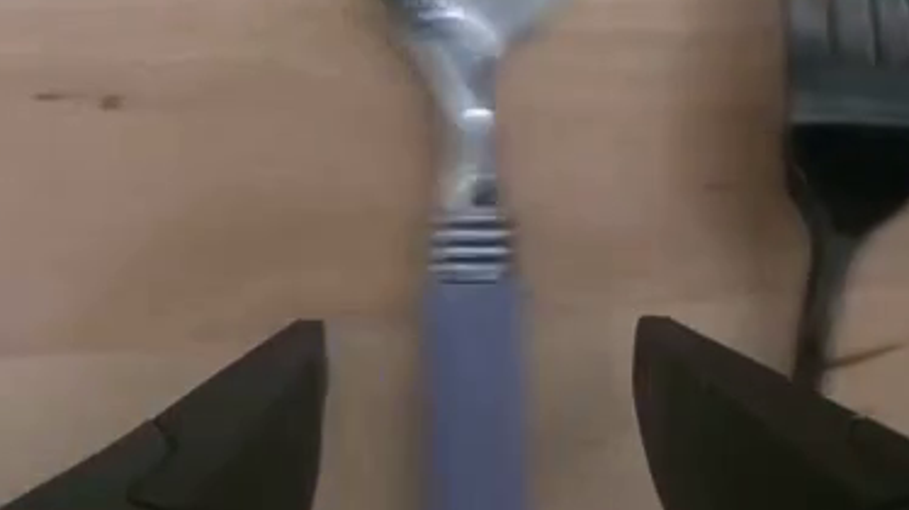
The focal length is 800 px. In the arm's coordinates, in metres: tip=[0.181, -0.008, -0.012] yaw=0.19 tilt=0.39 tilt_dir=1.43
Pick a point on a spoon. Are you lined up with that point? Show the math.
Spoon: at (465, 234)
Going straight down, the gripper lands at: (488, 350)
Error right in the picture ≈ -0.003 m
Error up in the picture ≈ 0.017 m
Picture right, in the arm's axes = (cos(yaw), sin(yaw)) = (cos(0.19), sin(0.19)) = (0.982, 0.189)
Picture up, in the arm's axes = (-sin(yaw), cos(yaw)) = (-0.189, 0.982)
Move = error right × picture right + error up × picture up = -0.003 × (0.982, 0.189) + 0.017 × (-0.189, 0.982) = (-0.006, 0.016) m
Goal = tip + move = (0.181, -0.008) + (-0.006, 0.016) = (0.175, 0.008) m
Length of the move = √((-0.006)² + 0.016²) = 0.017 m
Lined up (within 0.02 m)? 0.017 < 0.02, so yes
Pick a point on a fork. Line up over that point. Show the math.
Fork: at (849, 91)
Going straight down, the gripper lands at: (488, 350)
Error right in the picture ≈ 0.047 m
Error up in the picture ≈ 0.036 m
Picture right, in the arm's axes = (cos(yaw), sin(yaw)) = (cos(0.19), sin(0.19)) = (0.982, 0.189)
Picture up, in the arm's axes = (-sin(yaw), cos(yaw)) = (-0.189, 0.982)
Move = error right × picture right + error up × picture up = 0.047 × (0.982, 0.189) + 0.036 × (-0.189, 0.982) = (0.039, 0.044) m
Goal = tip + move = (0.181, -0.008) + (0.039, 0.044) = (0.220, 0.036) m
Length of the move = √(0.039² + 0.044²) = 0.059 m
Lined up to begin with (within 0.02 m)? 0.059 ≥ 0.02, so no
